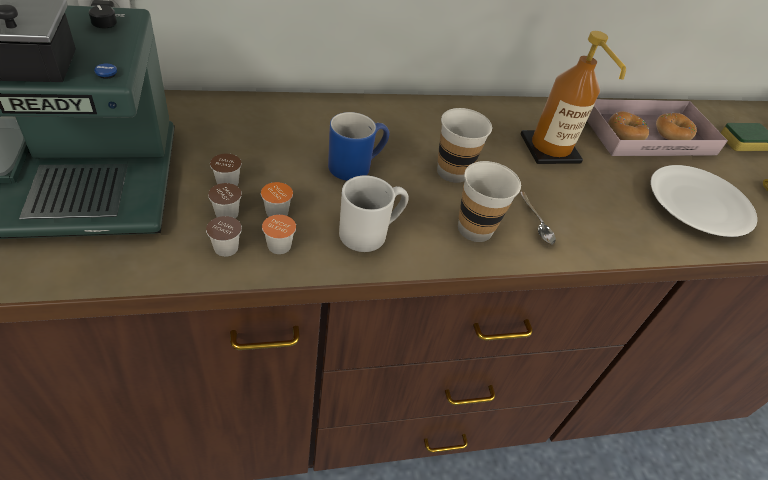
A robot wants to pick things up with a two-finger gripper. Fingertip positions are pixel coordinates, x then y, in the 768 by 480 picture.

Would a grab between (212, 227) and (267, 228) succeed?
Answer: No

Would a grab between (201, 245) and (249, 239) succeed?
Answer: Yes

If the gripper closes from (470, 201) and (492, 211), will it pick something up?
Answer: No

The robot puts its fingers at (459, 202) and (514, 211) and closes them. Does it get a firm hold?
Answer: Yes

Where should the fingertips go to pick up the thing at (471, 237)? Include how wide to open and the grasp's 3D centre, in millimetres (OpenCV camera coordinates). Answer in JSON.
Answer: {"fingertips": [[455, 195], [507, 216]], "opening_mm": 86, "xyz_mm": [152, -53, 861]}

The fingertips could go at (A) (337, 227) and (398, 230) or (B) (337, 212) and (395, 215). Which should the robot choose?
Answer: B

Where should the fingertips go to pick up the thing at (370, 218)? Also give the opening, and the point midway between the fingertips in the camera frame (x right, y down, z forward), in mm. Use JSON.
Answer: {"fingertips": [[337, 203], [395, 211]], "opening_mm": 90, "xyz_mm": [-27, -50, 847]}

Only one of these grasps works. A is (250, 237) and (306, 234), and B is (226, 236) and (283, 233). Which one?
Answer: A

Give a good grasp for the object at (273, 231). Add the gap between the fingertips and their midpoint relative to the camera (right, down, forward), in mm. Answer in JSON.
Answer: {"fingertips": [[255, 240], [302, 240]], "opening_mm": 70, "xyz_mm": [-161, 1, 848]}

